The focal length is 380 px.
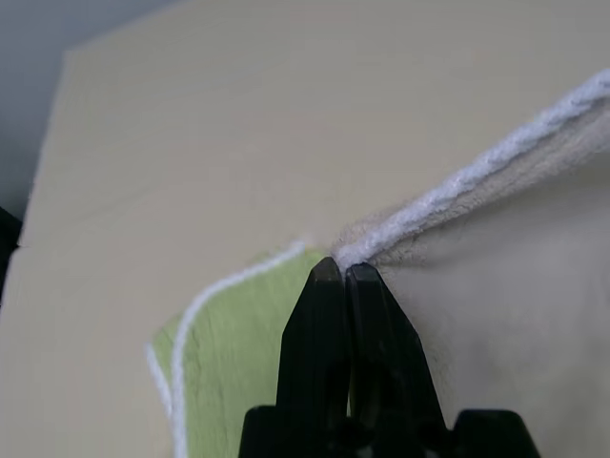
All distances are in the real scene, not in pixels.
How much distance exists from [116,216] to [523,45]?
1.586 feet

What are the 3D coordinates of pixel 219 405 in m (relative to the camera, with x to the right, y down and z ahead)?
(-0.049, 0.098, 0.217)

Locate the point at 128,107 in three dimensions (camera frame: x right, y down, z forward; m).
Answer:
(-0.278, -0.202, 0.589)

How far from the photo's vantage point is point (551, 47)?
378mm

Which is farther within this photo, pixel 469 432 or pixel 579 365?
pixel 579 365

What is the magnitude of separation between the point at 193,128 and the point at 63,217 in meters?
0.196

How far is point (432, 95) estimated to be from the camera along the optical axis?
39.0cm

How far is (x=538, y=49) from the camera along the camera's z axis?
382 mm

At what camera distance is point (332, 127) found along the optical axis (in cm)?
40.8

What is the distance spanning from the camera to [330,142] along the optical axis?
0.394m

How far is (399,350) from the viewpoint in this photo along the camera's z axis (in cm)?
8.0

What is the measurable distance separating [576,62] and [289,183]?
0.298m

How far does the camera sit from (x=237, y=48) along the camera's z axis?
591mm

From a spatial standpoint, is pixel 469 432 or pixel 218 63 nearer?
pixel 469 432

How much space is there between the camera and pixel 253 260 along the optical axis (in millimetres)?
333

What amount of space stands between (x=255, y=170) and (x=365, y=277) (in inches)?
12.54

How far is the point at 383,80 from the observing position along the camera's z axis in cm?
42.8

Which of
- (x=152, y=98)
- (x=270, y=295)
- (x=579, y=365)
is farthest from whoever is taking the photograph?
(x=152, y=98)

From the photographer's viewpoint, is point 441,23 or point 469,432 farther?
point 441,23

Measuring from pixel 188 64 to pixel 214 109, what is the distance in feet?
0.565

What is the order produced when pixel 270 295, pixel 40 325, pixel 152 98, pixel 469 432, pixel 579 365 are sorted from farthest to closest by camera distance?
pixel 152 98
pixel 40 325
pixel 270 295
pixel 579 365
pixel 469 432

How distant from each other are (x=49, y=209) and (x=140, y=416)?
34.1 centimetres

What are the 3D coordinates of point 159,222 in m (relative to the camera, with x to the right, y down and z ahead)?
(-0.155, -0.013, 0.402)
